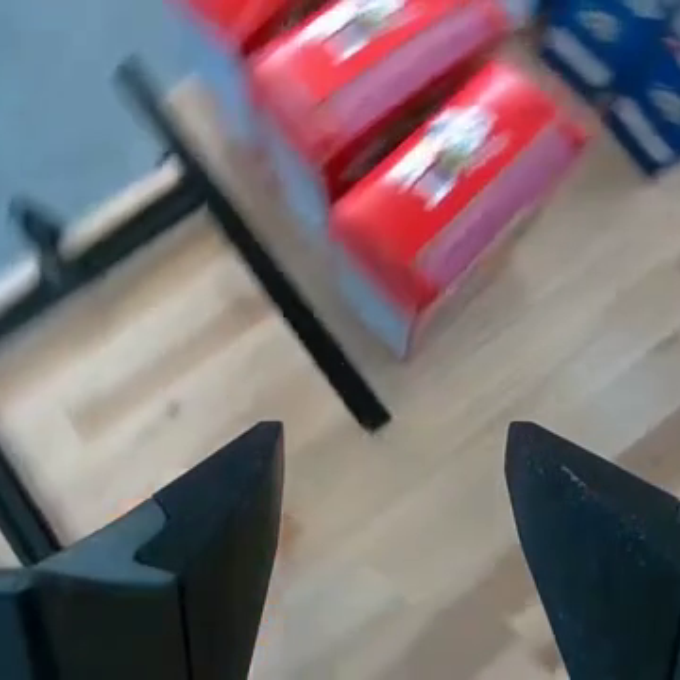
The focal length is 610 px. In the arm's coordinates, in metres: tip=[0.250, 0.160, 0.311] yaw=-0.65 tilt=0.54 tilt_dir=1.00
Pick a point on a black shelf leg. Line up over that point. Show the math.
Black shelf leg: pixel (250, 246)
Going straight down, the gripper lands at: (387, 459)
Error right in the image ≈ -0.098 m
Error up in the image ≈ 0.155 m
Image right, in the arm's axes = (cos(yaw), sin(yaw)) = (cos(-0.65), sin(-0.65)) = (0.796, -0.605)
Image up, in the arm's axes = (-sin(yaw), cos(yaw)) = (0.605, 0.796)
Move = error right · image right + error up · image up = -0.098 · (0.796, -0.605) + 0.155 · (0.605, 0.796) = (0.016, 0.183) m
New position = tip + move = (0.250, 0.160) + (0.016, 0.183) = (0.266, 0.343) m
Distance to move = √(0.016² + 0.183²) = 0.184 m
Lined up before moving (within 0.02 m)? 0.184 ≥ 0.02, so no
